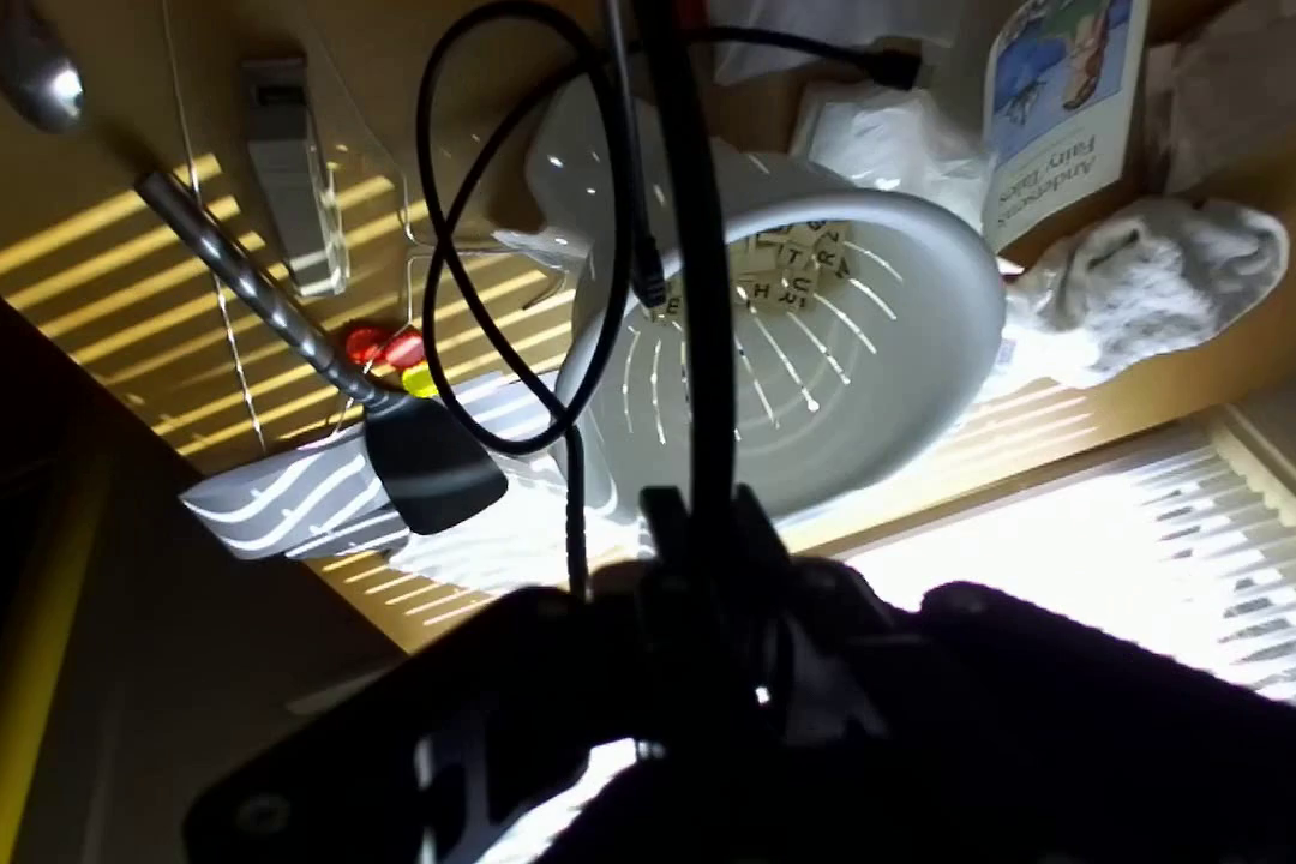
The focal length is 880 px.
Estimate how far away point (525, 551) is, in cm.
80.3
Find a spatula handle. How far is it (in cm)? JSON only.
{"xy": [193, 223], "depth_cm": 51.4}
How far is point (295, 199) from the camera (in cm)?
48.3
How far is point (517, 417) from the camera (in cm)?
70.4
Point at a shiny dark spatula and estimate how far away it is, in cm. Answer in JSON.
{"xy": [444, 481], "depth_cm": 68.8}
